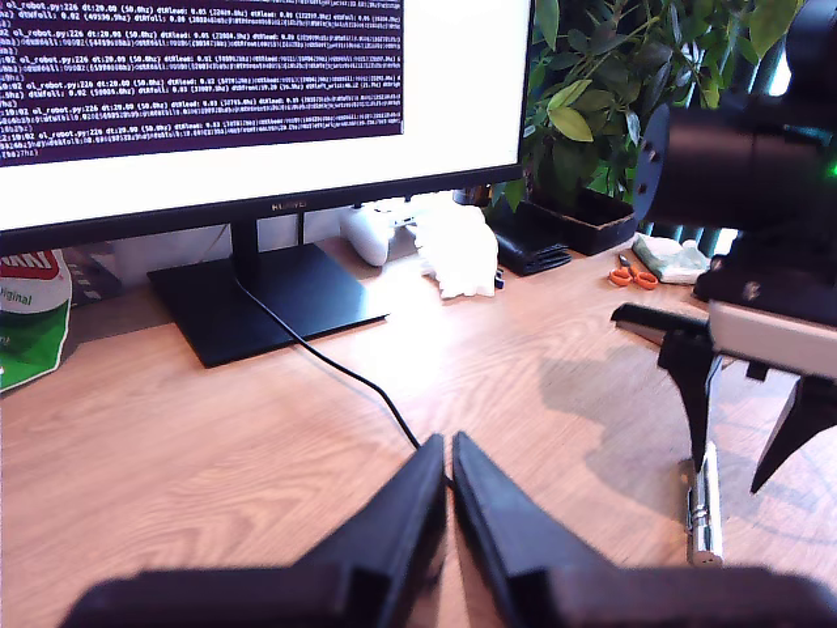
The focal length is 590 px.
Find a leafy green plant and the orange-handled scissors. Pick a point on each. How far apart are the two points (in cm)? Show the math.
Leafy green plant: at (611, 59), depth: about 68.0 cm
Orange-handled scissors: at (625, 274), depth: about 71.3 cm
Offset across the image: about 24.4 cm
Depth offset = 71.3 - 68.0 = 3.3 cm
Total distance = sqrt(offset across the image^2 + depth offset^2) = sqrt(24.4^2 + 3.3^2) = 24.6 cm
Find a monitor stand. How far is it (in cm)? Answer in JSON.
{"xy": [297, 280], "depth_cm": 62.7}
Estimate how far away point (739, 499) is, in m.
0.42
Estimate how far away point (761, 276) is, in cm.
28.4
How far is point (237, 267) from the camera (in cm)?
60.9
